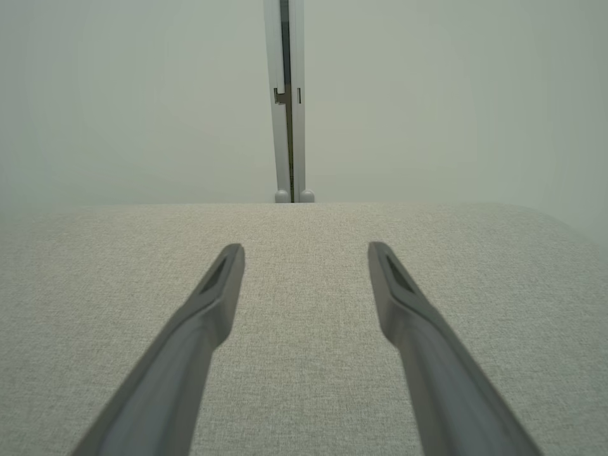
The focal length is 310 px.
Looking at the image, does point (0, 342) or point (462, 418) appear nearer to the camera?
point (462, 418)

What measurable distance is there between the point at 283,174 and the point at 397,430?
719 mm

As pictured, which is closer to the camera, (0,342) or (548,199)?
(0,342)

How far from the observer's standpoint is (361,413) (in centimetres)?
20.5

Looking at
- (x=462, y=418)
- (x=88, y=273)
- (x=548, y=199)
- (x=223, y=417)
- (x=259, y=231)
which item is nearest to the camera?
(x=462, y=418)

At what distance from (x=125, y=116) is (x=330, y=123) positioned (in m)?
0.527

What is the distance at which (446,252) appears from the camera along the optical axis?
1.180 feet

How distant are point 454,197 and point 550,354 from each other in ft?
2.203

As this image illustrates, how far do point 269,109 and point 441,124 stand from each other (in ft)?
1.380

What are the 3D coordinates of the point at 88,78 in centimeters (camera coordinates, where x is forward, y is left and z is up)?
(74.4, 53.3, 37.1)

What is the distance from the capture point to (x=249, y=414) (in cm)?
20.5

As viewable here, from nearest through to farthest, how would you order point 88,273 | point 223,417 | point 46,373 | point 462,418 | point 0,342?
1. point 462,418
2. point 223,417
3. point 46,373
4. point 0,342
5. point 88,273

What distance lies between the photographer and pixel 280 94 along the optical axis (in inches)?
29.80

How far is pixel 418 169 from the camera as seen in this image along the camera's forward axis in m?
0.822

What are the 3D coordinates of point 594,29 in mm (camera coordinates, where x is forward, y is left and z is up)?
(654, -626, 428)

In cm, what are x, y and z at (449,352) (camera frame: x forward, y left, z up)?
(6.8, -3.2, -2.7)

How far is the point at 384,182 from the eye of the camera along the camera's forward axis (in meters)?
0.841

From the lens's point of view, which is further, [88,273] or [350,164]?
[350,164]

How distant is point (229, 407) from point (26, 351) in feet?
0.601

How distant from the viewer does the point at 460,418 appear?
5.7cm

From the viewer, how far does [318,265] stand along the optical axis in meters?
0.336

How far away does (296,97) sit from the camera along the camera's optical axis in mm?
756

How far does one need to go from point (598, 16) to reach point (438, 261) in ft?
2.445
